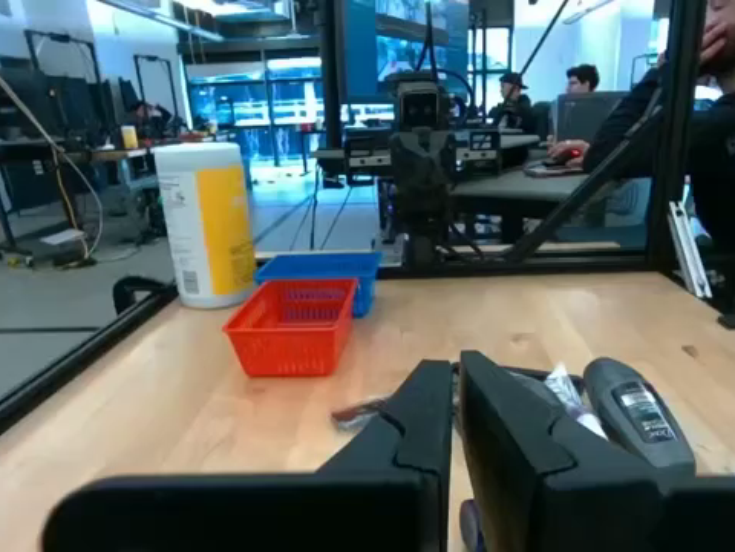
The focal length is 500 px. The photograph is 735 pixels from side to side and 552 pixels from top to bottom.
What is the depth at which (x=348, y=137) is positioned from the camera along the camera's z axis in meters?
0.575

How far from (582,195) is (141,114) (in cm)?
388.5

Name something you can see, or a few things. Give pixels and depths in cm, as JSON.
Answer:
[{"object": "yellow jar", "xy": [205, 218], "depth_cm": 65.3}]

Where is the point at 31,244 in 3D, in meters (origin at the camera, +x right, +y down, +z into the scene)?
(-2.395, -0.224, 3.705)

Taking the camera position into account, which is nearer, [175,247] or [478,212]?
[175,247]

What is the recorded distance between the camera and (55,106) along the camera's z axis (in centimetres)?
347.1

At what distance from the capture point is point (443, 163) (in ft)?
1.831

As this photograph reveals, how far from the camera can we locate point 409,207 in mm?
740

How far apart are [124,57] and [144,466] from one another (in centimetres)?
482.3

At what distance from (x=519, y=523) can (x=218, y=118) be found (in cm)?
490.5

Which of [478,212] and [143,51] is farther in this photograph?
[143,51]

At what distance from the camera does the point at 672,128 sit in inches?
25.96

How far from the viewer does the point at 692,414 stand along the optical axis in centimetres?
38.7

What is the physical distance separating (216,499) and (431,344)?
0.522 metres

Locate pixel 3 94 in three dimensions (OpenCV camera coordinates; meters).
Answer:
(-2.332, -1.169, 3.357)

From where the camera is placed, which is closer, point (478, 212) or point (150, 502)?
point (150, 502)

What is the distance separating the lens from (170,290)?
0.735m

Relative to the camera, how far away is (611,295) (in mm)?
640
